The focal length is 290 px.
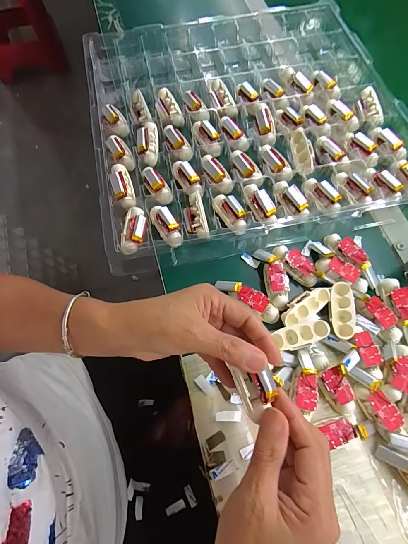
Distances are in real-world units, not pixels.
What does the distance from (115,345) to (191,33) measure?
58.8 cm

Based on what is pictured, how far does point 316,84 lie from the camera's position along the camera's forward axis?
0.486 meters

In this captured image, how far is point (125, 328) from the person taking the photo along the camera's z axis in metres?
0.226

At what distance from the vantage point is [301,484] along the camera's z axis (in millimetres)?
187

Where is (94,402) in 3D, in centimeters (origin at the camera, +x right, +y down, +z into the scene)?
(-15.5, 18.5, 38.9)

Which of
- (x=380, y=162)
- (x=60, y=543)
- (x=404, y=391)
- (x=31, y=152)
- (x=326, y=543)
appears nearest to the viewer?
(x=326, y=543)

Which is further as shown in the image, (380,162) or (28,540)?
(380,162)

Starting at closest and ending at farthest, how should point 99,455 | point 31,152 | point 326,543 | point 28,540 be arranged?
point 326,543 < point 28,540 < point 99,455 < point 31,152

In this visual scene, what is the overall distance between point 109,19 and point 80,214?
37.79 inches

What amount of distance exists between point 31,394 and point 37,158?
1.701 metres

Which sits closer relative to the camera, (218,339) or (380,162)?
(218,339)

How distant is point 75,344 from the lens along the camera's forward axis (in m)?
0.256

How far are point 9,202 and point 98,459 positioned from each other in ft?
4.280

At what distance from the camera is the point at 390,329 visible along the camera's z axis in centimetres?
33.2

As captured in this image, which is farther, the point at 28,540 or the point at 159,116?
the point at 159,116

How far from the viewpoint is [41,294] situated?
0.278m

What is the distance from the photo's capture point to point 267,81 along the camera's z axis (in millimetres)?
484

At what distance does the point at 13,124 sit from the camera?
1.540 m

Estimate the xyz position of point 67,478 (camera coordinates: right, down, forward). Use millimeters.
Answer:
(-149, 224, 293)

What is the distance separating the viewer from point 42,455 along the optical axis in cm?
25.5

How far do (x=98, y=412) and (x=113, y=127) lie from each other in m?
0.418

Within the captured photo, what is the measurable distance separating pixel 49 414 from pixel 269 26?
2.417 ft

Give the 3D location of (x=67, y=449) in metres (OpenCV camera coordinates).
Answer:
(-0.156, 0.203, 0.309)
